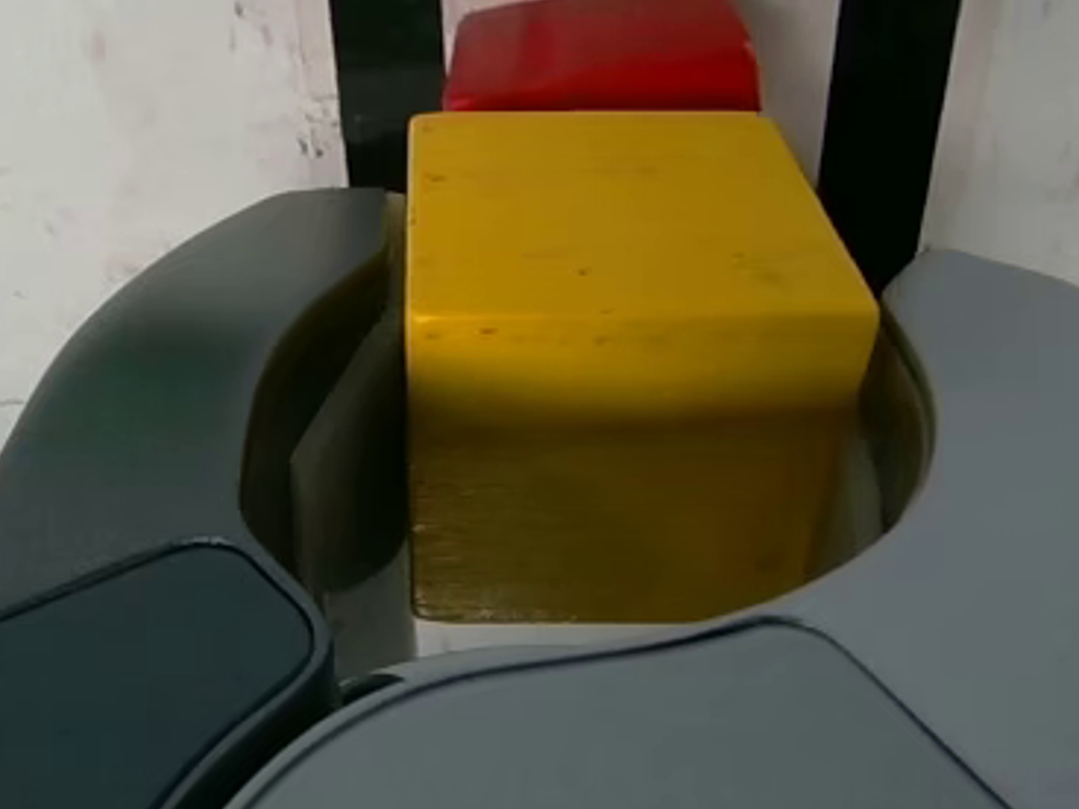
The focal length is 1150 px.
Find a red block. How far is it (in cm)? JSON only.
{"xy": [637, 45], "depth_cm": 14.9}
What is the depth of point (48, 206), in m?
0.21
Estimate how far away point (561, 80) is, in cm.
14.4
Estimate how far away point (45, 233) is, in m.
0.21
